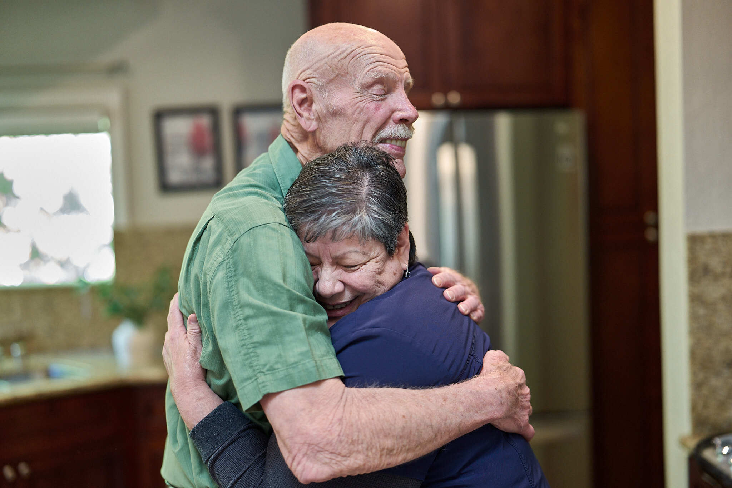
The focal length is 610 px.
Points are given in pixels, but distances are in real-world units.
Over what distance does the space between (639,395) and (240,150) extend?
2.26 metres

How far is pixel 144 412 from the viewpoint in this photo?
268cm

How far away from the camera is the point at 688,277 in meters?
1.75

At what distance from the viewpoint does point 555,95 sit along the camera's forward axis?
2631 mm

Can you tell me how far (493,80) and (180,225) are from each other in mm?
1768

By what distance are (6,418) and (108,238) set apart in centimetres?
112

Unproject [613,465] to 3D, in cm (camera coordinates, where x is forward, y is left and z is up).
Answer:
(261, -106, -94)

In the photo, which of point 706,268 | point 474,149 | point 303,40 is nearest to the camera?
point 303,40

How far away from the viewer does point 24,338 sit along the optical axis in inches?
119

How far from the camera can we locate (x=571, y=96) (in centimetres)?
263

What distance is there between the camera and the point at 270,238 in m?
0.81

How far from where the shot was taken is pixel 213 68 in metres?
3.26

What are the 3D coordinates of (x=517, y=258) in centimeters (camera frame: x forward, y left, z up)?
(246, -61, -6)

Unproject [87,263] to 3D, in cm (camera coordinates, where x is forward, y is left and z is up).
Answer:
(325, 148, -10)

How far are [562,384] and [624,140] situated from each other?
1.07 m

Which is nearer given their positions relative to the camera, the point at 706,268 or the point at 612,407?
the point at 706,268

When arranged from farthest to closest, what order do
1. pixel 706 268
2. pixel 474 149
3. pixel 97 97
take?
pixel 97 97, pixel 474 149, pixel 706 268

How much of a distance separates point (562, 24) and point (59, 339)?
9.51 feet

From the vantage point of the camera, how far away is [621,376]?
2.63 m

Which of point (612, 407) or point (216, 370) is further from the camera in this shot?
point (612, 407)

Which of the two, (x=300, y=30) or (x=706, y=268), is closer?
(x=706, y=268)

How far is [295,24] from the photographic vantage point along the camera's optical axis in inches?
130

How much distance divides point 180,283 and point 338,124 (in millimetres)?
368
